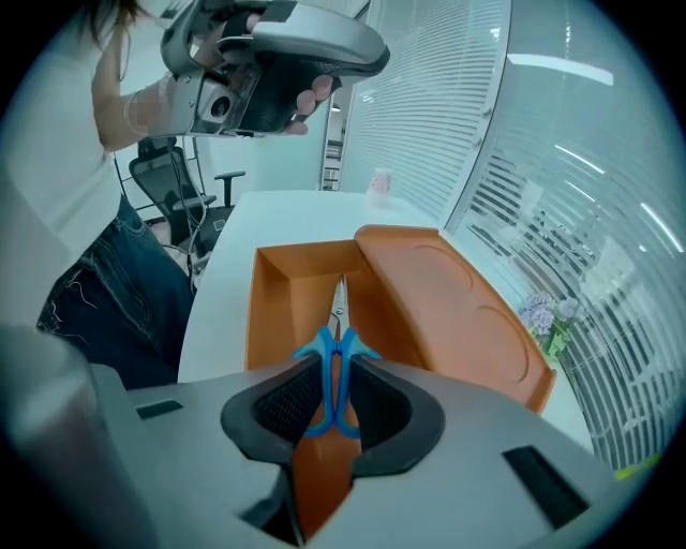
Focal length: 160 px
Q: Report the depth value at the scissors at [338, 323]. (Unit: inches)
A: Approximately 4.9 inches
Q: What is the distance between the surface at [331, 147] and the orange box at [280, 290], measured point to point, in inches?
A: Approximately 80.7 inches
Q: Need depth of the orange box at [280, 290] from the camera. (Unit: inches)
A: Approximately 7.4 inches
Q: Which is the more distant of the surface at [331, 147] and the lid at [440, 300]?
A: The surface at [331, 147]
Q: Find the depth of the surface at [250, 145]. (Unit: inches)
A: Approximately 46.9 inches
